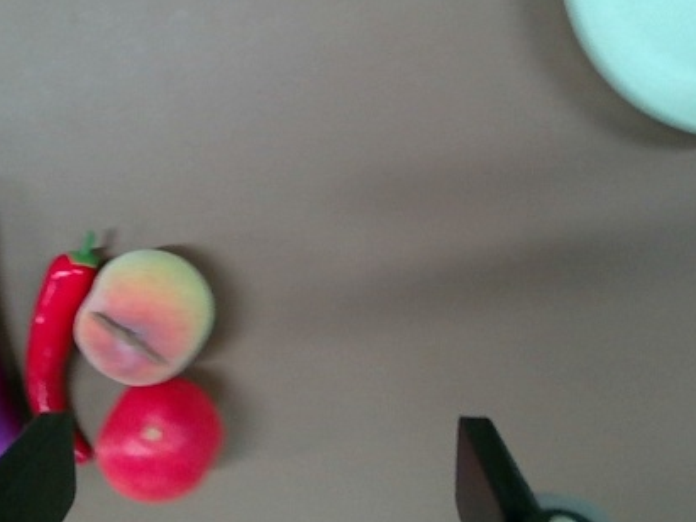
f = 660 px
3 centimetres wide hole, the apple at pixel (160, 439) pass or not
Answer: No.
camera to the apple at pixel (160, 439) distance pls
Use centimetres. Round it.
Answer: Roughly 39 centimetres.
